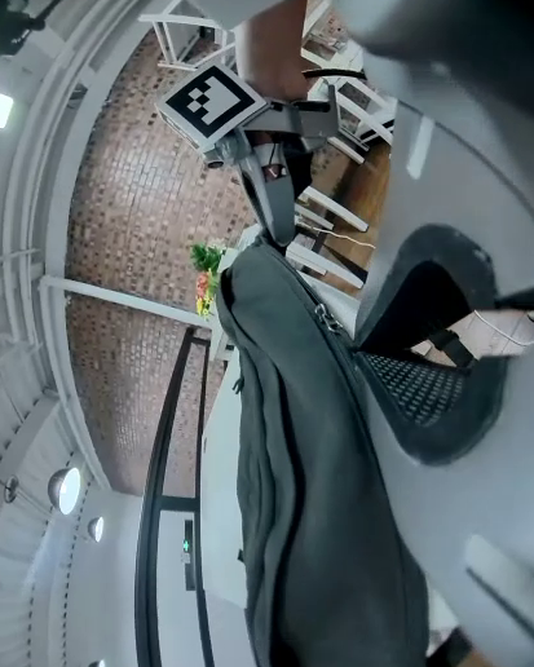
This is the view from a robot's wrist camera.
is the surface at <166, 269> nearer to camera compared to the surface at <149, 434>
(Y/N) Y
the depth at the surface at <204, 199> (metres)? 1.45
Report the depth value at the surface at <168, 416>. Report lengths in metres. 0.99
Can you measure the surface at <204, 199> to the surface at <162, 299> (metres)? 0.98
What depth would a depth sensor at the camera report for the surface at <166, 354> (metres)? 2.06
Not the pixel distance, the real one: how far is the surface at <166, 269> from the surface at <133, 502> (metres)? 6.14
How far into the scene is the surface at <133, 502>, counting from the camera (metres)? 3.57
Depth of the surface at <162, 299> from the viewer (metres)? 1.76
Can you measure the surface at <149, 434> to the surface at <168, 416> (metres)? 2.44
